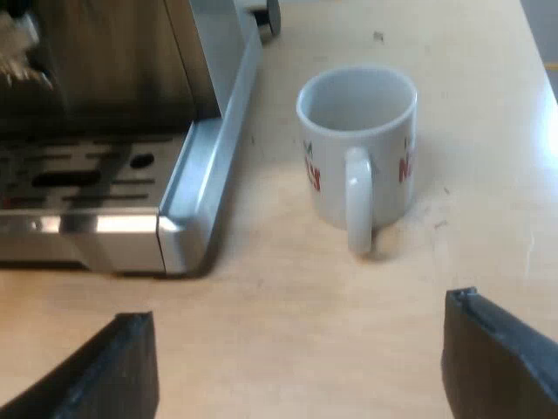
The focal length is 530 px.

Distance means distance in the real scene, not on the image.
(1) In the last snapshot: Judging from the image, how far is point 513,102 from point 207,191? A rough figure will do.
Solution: 292 mm
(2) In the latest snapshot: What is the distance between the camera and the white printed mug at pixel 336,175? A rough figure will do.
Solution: 360 mm
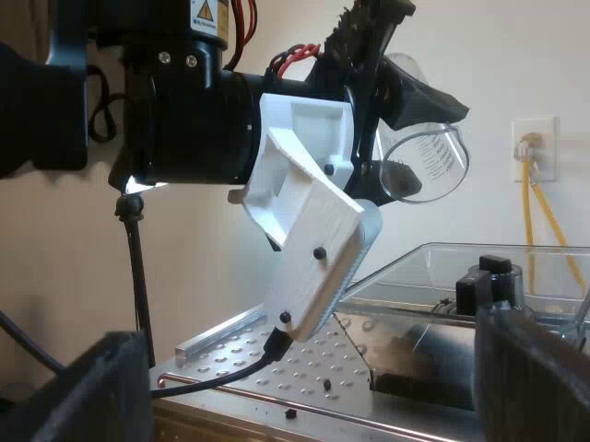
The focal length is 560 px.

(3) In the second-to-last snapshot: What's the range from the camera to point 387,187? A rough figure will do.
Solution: 370 mm
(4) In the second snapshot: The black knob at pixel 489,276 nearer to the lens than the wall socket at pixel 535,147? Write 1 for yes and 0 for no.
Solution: 1
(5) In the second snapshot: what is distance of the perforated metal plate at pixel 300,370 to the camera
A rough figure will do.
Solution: 379 mm
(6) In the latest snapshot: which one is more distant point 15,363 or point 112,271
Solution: point 15,363
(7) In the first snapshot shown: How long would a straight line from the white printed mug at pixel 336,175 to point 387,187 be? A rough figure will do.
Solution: 39 mm
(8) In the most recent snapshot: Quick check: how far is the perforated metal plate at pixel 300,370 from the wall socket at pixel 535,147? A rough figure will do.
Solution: 843 mm
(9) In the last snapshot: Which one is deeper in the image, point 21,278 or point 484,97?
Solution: point 21,278
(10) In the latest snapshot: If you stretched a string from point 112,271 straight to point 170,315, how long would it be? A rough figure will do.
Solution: 344 mm
